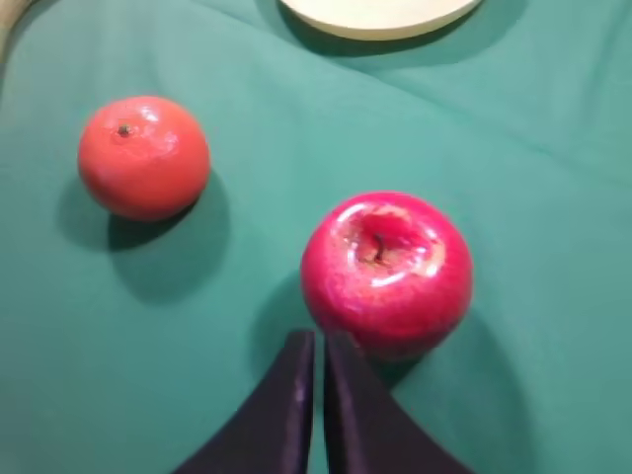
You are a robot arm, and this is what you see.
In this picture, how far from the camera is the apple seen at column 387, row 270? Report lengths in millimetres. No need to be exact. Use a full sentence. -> As far as I can tell, the apple seen at column 387, row 270 is 209 mm from the camera.
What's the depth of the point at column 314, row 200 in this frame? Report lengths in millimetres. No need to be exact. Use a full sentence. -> From the lens, the point at column 314, row 200 is about 302 mm away.
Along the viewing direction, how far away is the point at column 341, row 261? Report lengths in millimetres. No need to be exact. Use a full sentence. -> From the lens, the point at column 341, row 261 is about 210 mm away.
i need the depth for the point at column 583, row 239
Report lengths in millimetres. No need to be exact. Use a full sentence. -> In camera coordinates, the point at column 583, row 239 has a depth of 270 mm.
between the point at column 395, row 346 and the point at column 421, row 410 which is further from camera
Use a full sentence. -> Comparing the point at column 395, row 346 with the point at column 421, row 410, the object at greater depth is the point at column 421, row 410.
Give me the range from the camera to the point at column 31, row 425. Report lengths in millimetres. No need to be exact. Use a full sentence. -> The camera is separated from the point at column 31, row 425 by 270 mm.
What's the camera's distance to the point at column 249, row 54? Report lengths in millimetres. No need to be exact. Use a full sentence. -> The point at column 249, row 54 has a depth from the camera of 362 mm.
